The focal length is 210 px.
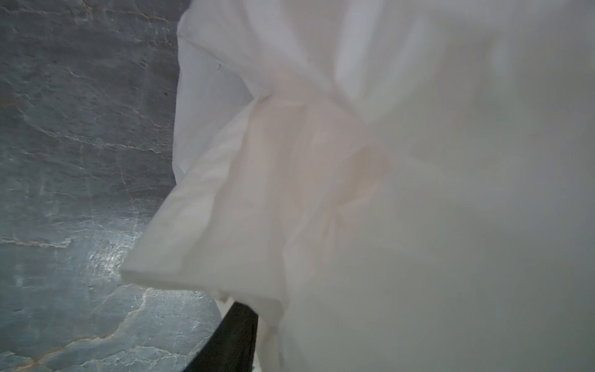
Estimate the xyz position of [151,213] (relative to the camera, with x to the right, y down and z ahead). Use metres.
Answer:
(-0.094, 0.021, 0.133)

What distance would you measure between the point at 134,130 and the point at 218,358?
0.125 metres

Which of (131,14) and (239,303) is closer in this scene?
(239,303)

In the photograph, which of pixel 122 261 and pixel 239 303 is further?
pixel 122 261

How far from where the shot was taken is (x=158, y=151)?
0.429 ft

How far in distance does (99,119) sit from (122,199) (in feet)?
0.145

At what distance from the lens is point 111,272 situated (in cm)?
12.8

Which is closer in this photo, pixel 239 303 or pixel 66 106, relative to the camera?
pixel 239 303

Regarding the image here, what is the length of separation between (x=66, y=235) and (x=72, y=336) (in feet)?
0.192

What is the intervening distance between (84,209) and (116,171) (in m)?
0.026

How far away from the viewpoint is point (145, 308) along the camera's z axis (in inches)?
5.44

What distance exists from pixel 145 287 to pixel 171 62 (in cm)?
13.5

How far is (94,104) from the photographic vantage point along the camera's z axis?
115 millimetres

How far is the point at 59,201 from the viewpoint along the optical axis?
11.4cm

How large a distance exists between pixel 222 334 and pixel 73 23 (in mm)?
159

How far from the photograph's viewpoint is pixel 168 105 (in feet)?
0.426

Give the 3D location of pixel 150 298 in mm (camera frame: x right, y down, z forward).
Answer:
(-98, 75, 139)

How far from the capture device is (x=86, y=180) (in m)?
0.118

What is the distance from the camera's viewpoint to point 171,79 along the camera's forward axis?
129 mm

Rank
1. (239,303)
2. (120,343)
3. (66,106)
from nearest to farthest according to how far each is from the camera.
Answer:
1. (239,303)
2. (66,106)
3. (120,343)

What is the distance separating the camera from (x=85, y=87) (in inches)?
4.45

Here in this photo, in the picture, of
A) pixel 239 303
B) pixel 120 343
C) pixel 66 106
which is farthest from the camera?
pixel 120 343

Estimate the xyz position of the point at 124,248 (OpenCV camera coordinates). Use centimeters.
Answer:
(-10.7, 4.1, 12.9)
